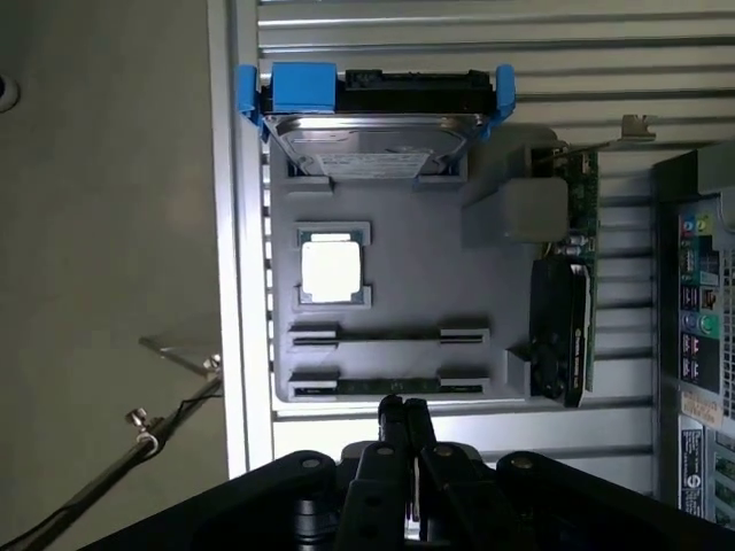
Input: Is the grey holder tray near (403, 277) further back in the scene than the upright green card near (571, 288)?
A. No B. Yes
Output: B. Yes
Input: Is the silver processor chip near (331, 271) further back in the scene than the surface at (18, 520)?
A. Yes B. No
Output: B. No
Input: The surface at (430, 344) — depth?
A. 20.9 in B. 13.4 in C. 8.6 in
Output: B. 13.4 in
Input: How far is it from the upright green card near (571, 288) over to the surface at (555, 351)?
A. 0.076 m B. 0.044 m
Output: B. 0.044 m
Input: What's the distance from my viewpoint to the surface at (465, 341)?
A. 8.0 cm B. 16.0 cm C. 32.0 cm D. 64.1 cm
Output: C. 32.0 cm
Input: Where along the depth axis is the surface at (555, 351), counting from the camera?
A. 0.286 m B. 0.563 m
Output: A. 0.286 m
